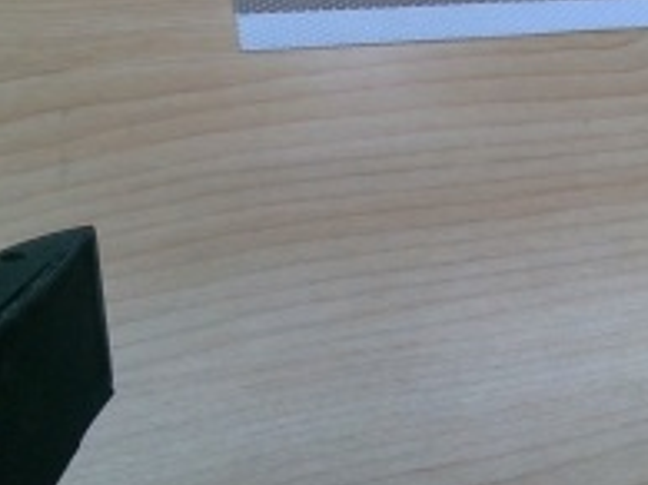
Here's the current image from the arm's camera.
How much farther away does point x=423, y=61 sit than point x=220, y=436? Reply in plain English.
It's 58 millimeters farther away.
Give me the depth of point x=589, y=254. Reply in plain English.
Its depth is about 168 millimeters.
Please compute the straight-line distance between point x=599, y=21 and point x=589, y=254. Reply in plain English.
Around 86 millimeters, point to point.
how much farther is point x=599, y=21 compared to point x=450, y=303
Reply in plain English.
About 54 millimeters.
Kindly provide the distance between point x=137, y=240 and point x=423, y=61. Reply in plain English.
My estimate is 93 millimeters.
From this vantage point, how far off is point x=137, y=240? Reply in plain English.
About 163 millimeters.
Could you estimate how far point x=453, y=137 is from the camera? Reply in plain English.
185 millimeters or so.
